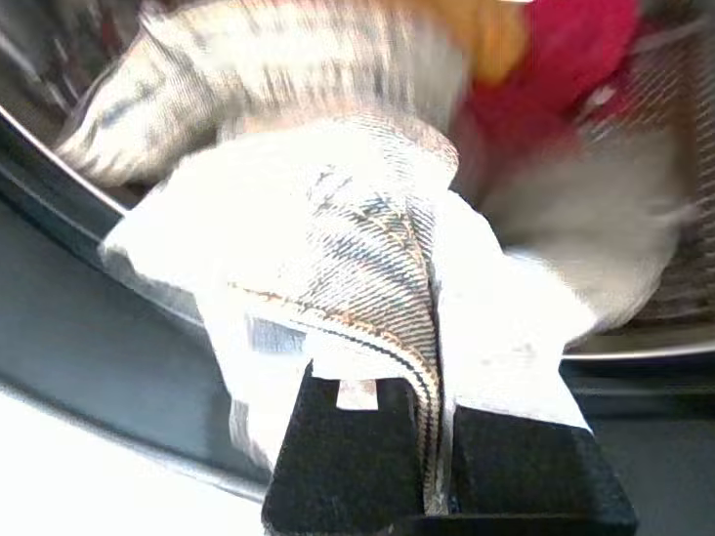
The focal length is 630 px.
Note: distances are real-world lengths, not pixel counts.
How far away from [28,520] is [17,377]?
9.5cm

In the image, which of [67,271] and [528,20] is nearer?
[67,271]

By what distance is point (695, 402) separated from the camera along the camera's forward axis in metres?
0.250

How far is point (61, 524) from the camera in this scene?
316 mm

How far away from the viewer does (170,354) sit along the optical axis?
28.9 cm

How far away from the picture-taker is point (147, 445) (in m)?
0.281

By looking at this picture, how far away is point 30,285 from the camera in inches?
10.52

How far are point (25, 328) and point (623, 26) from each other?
48.9 cm

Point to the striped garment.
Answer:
(354, 245)

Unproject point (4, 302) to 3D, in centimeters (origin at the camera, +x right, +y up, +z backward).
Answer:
(-14.6, -1.4, -26.0)

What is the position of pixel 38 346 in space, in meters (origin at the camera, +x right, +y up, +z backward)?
(-0.135, -0.033, -0.267)

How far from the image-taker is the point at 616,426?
0.868ft

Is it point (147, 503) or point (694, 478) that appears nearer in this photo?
point (694, 478)

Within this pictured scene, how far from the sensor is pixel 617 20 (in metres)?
0.511

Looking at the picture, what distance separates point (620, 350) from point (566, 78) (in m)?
0.289

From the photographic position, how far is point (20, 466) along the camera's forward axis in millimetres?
308

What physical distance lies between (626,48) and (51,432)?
19.26 inches
